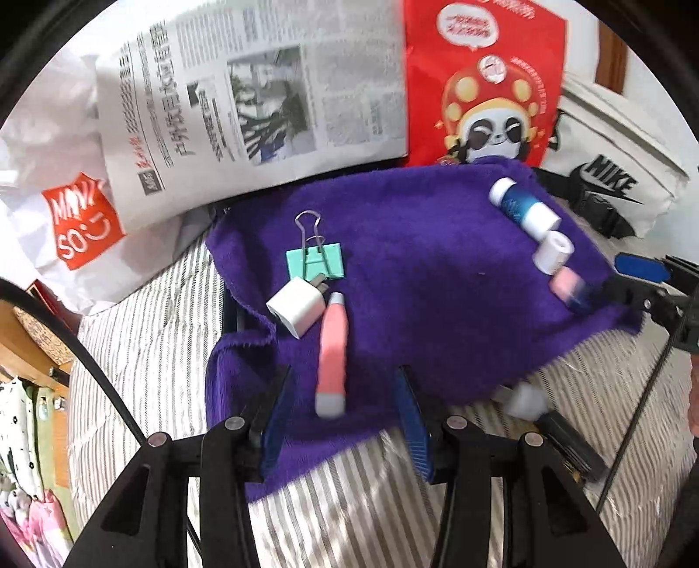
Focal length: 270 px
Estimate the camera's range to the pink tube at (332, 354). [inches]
6.3 in.
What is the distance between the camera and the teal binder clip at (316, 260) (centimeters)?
20.2 cm.
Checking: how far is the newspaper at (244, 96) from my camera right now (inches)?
6.3 in.
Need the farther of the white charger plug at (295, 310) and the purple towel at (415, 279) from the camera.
The purple towel.
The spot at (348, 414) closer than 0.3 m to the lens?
Yes.
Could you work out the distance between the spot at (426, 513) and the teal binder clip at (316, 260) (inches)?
7.5 in.
